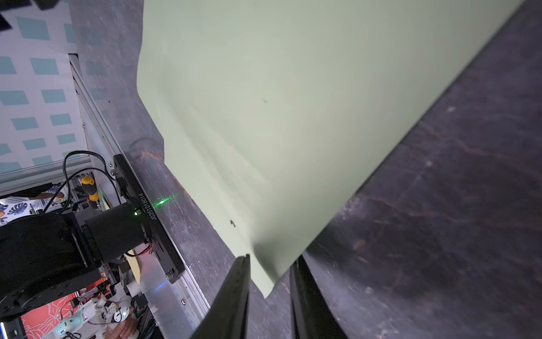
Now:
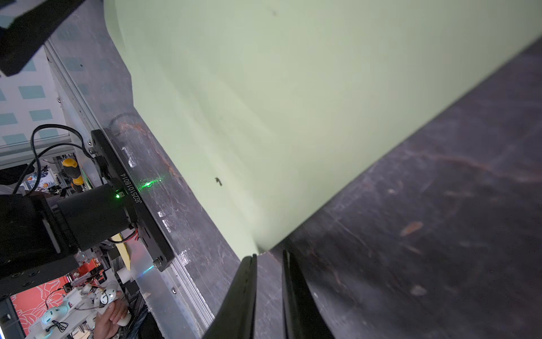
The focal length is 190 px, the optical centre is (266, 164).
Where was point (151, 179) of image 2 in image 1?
[166, 198]
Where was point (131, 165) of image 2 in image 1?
[149, 186]
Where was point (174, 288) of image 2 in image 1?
[184, 299]
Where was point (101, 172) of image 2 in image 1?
[121, 192]
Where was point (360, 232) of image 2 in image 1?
[328, 247]
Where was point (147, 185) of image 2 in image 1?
[161, 203]
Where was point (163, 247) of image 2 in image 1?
[175, 260]
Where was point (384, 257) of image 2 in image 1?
[345, 266]
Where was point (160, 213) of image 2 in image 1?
[173, 229]
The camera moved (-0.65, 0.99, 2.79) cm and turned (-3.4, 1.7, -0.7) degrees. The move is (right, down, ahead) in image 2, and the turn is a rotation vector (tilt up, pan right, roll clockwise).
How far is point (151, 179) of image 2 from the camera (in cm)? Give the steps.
Match in image 1: (166, 198)
Lens distortion: small
Corrected for the turn = (166, 198) rotated by (3.4, -1.7, 0.7) degrees = (159, 186)
Disparity in x = 159 − 151 = 8 px, too small to triangulate
Depth ≈ 19.3 cm
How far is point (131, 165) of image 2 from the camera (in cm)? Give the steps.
Match in image 1: (149, 186)
Lens distortion: small
Corrected for the turn = (149, 186) rotated by (3.4, -1.7, 0.7) degrees = (141, 173)
Disparity in x = 141 − 131 = 10 px
Pixels from centre = 141 − 266 = -125 px
Depth = (focal length × move right − pixels from centre × move ahead) ÷ disparity = (190 × (-0.65) − (-125) × 2.79) ÷ 10 = (-123.5 − (-348.75)) ÷ 10 = 225.25 ÷ 10 = 22.5 cm
